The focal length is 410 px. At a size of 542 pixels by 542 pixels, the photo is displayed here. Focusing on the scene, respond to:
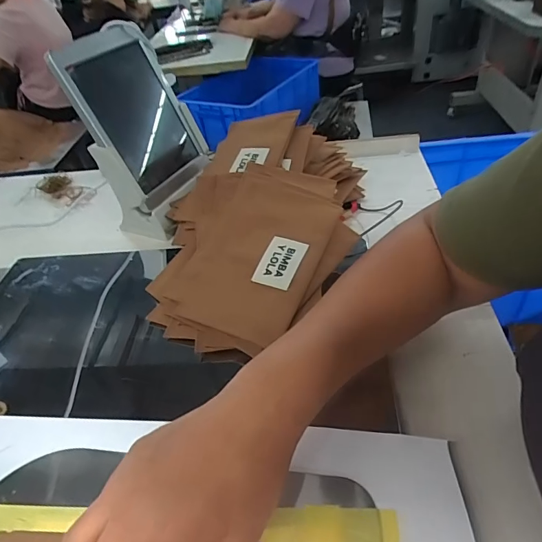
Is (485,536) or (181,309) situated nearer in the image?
(485,536)

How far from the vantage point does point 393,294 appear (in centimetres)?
30.6

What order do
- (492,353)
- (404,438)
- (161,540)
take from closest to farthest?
(161,540) < (404,438) < (492,353)

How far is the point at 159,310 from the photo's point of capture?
422 mm

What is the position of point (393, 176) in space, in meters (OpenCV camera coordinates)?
(0.184, -0.142, 0.617)

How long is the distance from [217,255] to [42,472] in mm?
243

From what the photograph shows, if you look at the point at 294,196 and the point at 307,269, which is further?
the point at 294,196

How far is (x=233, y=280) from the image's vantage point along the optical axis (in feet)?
1.37

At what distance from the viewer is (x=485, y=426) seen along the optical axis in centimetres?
32.2

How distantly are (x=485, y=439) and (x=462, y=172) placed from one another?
1.996ft

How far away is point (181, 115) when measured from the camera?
596 mm

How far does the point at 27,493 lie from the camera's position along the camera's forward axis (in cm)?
31.1

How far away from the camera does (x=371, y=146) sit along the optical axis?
679mm

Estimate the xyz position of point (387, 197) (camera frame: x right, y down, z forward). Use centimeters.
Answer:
(16.5, -10.5, 58.2)

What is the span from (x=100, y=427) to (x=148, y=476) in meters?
0.16

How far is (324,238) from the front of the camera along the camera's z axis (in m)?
0.42

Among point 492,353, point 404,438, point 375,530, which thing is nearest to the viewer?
point 375,530

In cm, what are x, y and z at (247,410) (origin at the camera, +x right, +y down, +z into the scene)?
(-1.3, 7.8, 22.8)

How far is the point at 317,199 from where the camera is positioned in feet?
1.49

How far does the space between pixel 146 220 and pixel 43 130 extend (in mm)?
1706

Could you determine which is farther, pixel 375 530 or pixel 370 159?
pixel 370 159

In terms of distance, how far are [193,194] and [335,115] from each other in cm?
120.7

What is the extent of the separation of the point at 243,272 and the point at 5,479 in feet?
0.86
